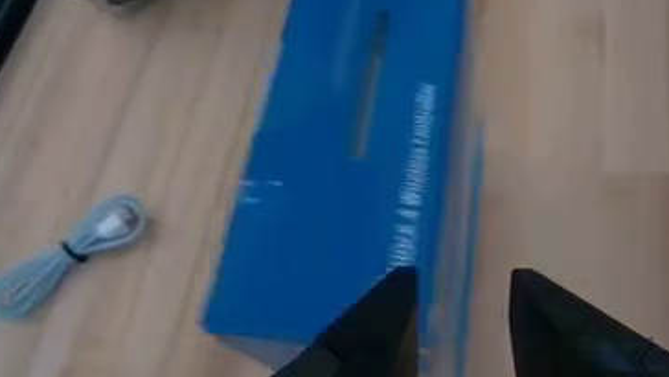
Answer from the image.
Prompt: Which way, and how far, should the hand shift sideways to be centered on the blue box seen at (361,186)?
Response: Left: 2.8 centimeters.

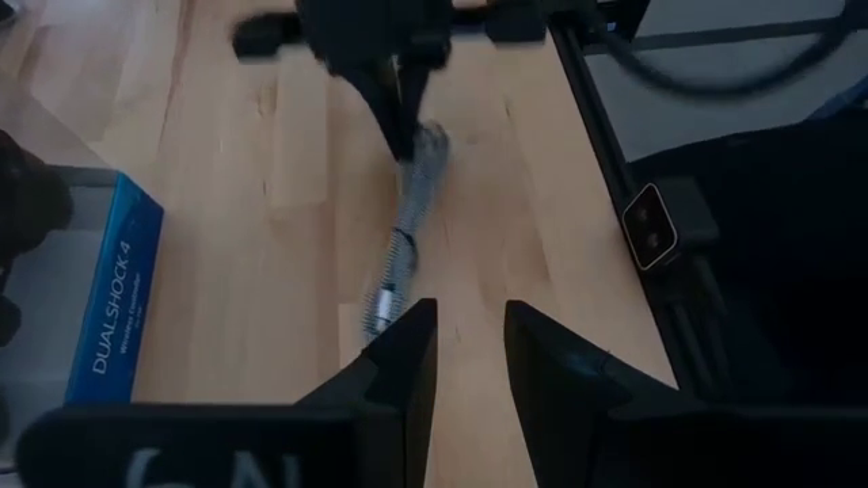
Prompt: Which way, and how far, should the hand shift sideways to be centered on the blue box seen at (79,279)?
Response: Left: 20.9 centimeters.

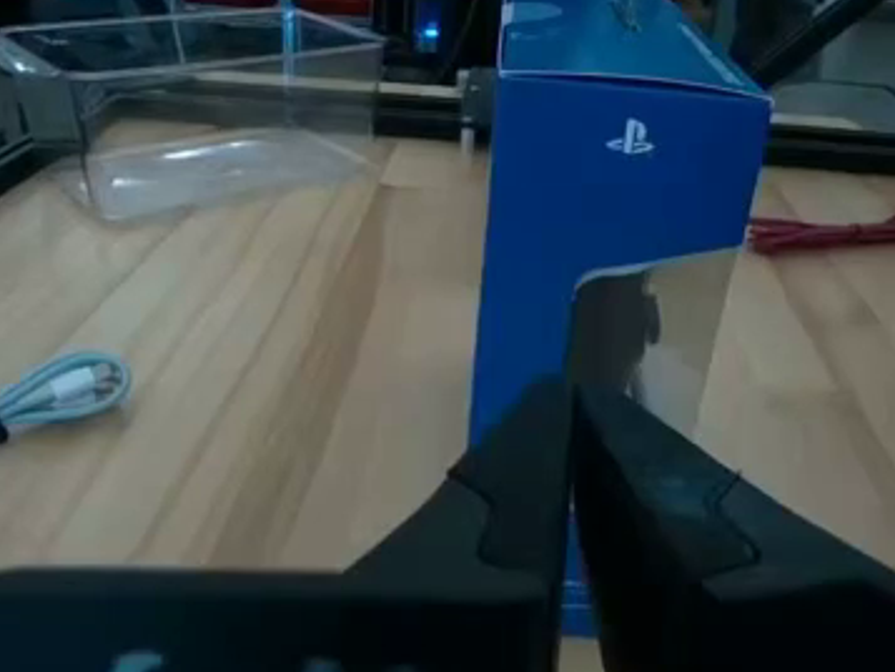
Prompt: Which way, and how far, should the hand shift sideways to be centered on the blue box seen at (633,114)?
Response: Right: 1.9 centimeters.

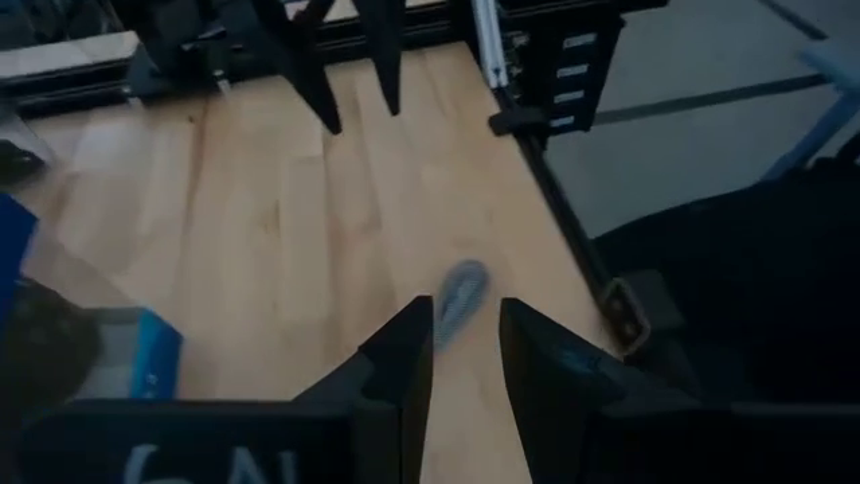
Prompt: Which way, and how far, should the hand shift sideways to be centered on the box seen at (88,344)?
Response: Left: 22.3 centimeters.

